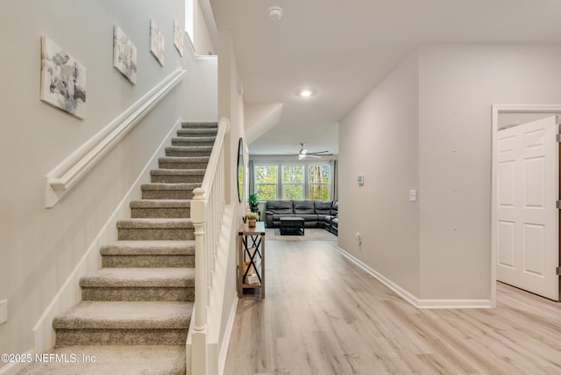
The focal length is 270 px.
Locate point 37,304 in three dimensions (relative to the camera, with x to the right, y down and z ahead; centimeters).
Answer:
(-138, 66, 152)

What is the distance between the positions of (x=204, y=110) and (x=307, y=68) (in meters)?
2.50

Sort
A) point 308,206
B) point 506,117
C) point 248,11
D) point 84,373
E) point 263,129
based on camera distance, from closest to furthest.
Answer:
point 84,373 → point 248,11 → point 506,117 → point 263,129 → point 308,206

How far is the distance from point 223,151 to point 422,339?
2.22m

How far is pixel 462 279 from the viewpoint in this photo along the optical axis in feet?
8.65

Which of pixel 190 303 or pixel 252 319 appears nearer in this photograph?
pixel 190 303

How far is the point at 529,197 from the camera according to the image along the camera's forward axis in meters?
3.20

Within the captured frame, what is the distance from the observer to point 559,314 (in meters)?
2.50

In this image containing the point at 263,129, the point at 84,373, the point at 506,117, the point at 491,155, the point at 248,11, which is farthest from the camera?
the point at 263,129

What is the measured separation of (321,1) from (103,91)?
6.21ft

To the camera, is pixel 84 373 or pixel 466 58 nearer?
pixel 84 373

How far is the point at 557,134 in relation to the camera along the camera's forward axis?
2.92 metres

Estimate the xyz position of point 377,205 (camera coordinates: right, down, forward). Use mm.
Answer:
(1302, 247, 3607)

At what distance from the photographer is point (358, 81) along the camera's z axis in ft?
11.6

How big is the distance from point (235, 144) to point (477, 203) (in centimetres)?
248

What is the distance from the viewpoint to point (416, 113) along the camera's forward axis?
2.70 metres

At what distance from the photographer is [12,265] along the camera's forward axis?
136 centimetres

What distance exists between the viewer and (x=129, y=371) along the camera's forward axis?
1.39 meters

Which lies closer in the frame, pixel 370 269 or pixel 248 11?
pixel 248 11

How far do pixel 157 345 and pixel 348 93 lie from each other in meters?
3.73

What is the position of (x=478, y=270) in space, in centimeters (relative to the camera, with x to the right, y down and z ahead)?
(194, 81, 263)

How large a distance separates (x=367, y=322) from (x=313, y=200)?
24.6ft

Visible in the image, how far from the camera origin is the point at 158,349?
1.60 metres
